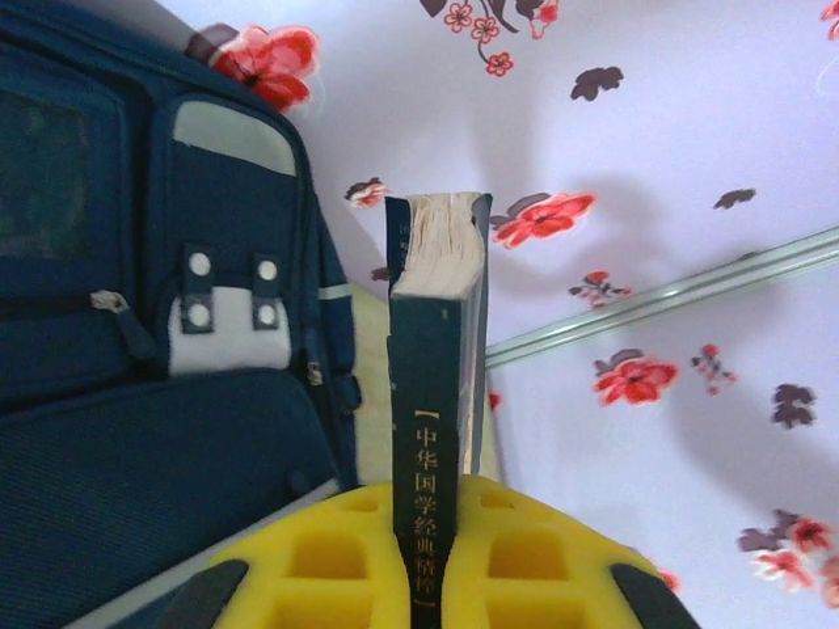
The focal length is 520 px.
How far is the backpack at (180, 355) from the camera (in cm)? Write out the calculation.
Physical span ≈ 31.6 cm
Edges: (180, 54), (180, 582)
Span in pixels = 582 − 54 = 528 px
Distance from the camera = focal length × physical span ÷ span in pixels = 520 × 31.6 ÷ 528 = 31.1 cm
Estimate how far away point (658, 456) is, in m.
0.70
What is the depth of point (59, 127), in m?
0.28
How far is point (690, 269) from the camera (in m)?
0.72
